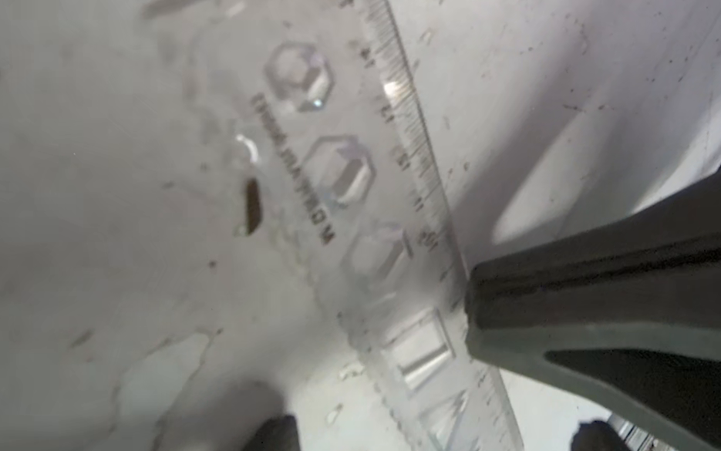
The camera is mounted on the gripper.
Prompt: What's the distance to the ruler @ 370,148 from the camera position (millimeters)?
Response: 89 mm

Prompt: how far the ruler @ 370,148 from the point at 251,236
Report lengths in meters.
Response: 0.023 m

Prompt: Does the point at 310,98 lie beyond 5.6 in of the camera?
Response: no

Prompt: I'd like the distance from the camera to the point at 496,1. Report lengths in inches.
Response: 3.6 in

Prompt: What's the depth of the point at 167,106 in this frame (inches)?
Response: 2.7 in

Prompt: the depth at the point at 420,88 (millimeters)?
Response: 89 mm

